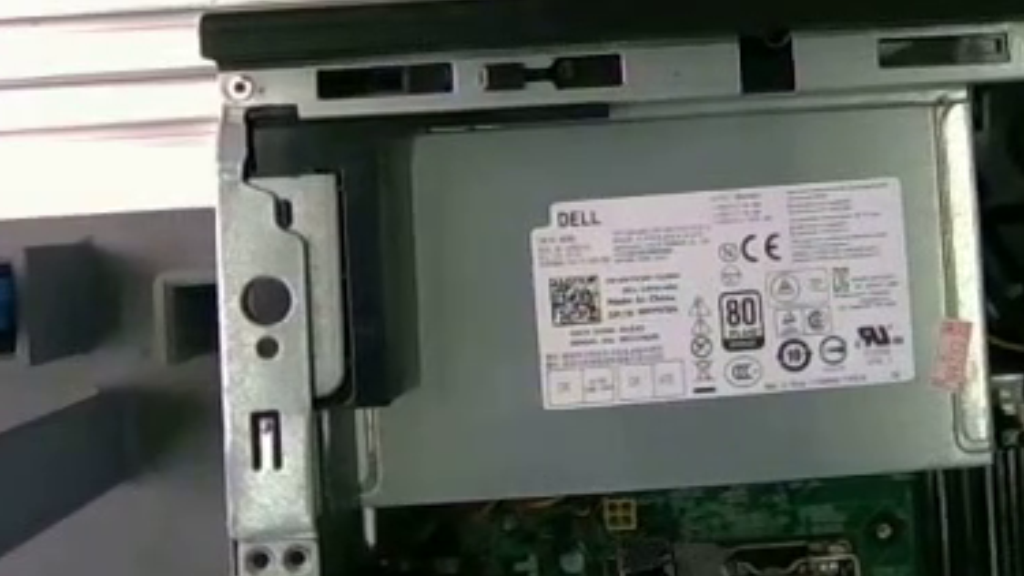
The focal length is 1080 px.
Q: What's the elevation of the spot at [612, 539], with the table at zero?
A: 1.9 cm.
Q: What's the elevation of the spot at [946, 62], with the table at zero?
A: 16.5 cm.
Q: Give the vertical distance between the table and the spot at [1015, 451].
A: 1.9 cm.
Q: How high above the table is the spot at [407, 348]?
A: 15.6 cm.
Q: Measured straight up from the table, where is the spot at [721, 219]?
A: 15.6 cm.
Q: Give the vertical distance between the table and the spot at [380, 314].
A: 16.6 cm.
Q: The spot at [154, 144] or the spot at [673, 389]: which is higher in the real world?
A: The spot at [673, 389].
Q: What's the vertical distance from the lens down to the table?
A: 38.0 cm.
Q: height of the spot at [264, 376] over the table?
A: 17.0 cm.
